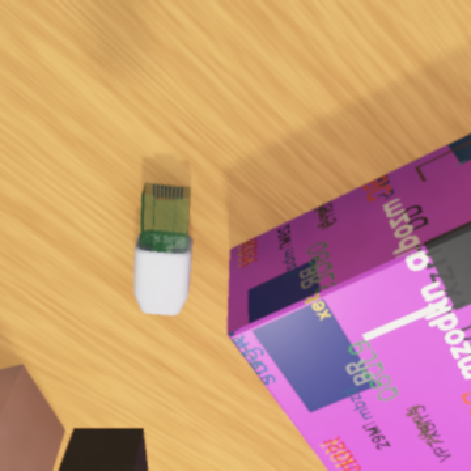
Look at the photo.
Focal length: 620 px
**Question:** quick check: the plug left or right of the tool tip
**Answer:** Left

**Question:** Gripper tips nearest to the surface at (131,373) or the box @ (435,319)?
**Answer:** The box @ (435,319)

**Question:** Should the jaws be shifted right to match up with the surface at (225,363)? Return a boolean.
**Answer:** False

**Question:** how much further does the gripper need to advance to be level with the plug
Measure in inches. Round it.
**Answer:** Roughly 2in

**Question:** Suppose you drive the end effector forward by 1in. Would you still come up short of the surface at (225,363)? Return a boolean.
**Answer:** True

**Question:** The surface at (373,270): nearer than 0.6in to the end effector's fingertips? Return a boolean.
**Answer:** False

